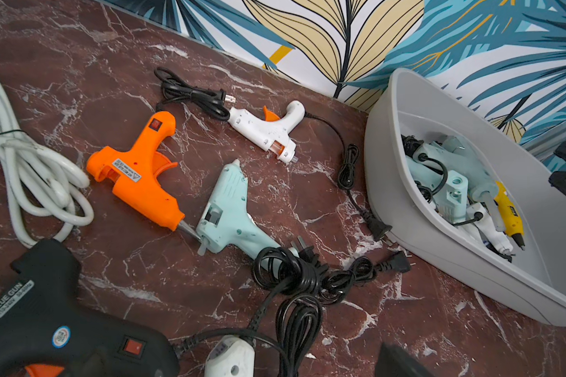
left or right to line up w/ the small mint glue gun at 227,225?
Left.
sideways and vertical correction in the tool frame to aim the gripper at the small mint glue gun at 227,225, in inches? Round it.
Left: 1 in, then down: 3 in.
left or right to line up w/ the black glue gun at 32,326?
Left.
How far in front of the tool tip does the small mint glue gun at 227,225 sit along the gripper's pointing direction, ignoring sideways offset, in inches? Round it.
7 in.
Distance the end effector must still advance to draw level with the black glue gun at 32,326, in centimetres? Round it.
7 cm.
